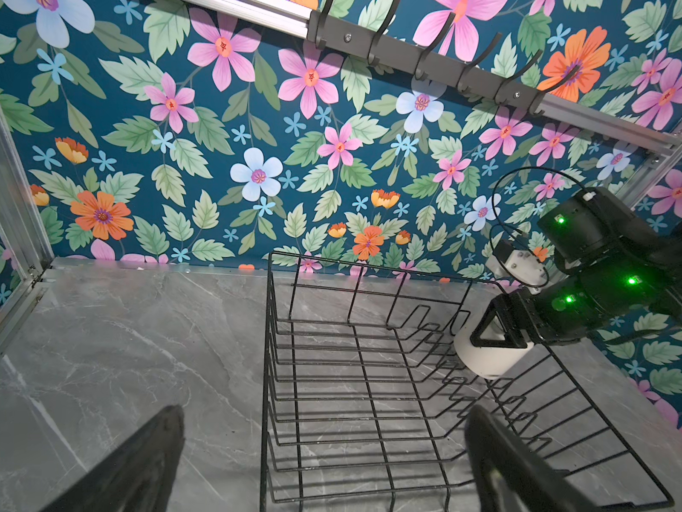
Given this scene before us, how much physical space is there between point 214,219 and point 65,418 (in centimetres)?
32.5

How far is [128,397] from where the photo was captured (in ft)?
1.111

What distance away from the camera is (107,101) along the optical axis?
37.5 centimetres

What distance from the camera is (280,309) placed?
0.515 meters

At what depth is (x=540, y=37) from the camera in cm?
46.8

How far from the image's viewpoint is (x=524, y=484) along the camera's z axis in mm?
68

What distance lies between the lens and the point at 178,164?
44.5cm

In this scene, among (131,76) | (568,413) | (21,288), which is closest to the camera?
(131,76)

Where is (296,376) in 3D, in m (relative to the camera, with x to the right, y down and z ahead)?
(-0.069, 0.171, 0.426)

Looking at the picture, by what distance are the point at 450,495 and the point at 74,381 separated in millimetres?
493

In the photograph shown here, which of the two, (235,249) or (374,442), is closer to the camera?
(374,442)

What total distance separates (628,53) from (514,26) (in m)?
0.234

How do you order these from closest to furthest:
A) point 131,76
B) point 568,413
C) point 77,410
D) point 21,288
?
point 77,410 < point 131,76 < point 21,288 < point 568,413

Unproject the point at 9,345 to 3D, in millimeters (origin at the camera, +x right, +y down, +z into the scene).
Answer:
(-434, 109, 345)

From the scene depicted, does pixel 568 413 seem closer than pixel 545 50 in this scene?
No

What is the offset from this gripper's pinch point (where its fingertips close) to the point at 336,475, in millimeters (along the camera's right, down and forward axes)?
(-1, 200, 253)

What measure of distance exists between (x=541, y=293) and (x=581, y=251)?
7.6cm

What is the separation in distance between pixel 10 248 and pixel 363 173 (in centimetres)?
59.5

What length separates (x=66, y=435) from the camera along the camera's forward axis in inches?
11.52

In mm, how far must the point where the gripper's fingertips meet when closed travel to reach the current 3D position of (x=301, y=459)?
317

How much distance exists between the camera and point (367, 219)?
601 millimetres

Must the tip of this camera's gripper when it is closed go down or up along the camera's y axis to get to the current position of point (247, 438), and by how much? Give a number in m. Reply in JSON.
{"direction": "down", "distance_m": 0.160}

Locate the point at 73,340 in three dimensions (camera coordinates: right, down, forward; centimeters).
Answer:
(-36.7, 10.8, 36.7)

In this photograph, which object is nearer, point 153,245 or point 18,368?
point 18,368

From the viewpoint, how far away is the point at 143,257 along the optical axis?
1.703 ft

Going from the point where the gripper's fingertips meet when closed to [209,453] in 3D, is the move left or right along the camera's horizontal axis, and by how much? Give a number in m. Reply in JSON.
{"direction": "left", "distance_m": 0.148}

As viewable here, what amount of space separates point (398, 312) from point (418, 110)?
359 millimetres
